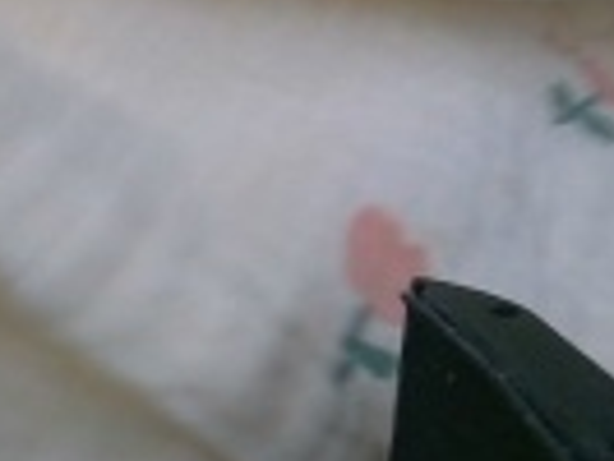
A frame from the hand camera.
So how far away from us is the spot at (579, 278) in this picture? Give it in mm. Approx. 159 millimeters.
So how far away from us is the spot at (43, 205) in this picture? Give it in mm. Approx. 116 millimeters.
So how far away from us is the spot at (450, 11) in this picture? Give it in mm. Approx. 188 millimeters.
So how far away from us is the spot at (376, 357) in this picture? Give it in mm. Approx. 125 millimeters.
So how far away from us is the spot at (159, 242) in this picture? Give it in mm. Approx. 121 millimeters.
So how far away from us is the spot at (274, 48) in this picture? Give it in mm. Approx. 168 millimeters.
